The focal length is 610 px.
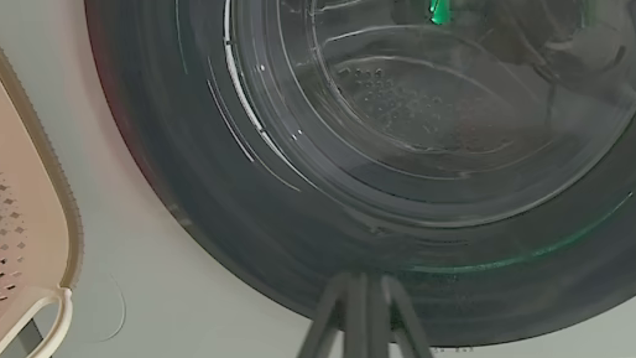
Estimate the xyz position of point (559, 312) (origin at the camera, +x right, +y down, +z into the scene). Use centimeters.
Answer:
(17.0, 9.3, 40.4)

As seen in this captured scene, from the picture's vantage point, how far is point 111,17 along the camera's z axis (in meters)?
0.411

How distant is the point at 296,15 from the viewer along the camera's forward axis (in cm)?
44.6

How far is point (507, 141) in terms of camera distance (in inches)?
17.40

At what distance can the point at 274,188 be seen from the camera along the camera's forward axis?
45.6cm

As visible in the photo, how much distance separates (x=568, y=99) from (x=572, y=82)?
0.012 metres

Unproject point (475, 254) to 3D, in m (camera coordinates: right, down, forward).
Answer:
(0.117, 0.055, 0.434)

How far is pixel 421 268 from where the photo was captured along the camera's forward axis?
442 mm

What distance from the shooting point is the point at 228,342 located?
0.494 meters

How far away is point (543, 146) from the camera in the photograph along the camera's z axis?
1.408 feet

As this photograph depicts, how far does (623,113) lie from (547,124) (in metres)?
0.052

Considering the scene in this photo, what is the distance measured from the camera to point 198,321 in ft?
1.621

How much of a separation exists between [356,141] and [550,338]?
21.1 centimetres

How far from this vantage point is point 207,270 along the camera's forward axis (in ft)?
1.582

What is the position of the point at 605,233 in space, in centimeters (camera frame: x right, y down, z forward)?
(19.9, 3.7, 39.8)
